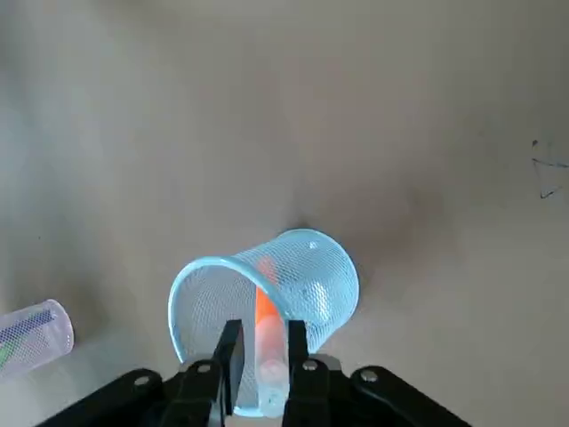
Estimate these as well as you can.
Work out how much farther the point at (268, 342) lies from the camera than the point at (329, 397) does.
63 mm farther.
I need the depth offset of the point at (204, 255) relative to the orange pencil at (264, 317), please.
The point at (204, 255) sits 153 mm further back.
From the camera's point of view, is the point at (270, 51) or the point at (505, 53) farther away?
That's the point at (270, 51).
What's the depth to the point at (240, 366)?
143 mm, roughly.
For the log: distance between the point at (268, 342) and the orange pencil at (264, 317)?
It's about 13 mm.
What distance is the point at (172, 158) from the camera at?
That's 321 mm.
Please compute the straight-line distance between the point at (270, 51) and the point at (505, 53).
Roughly 150 mm in a straight line.
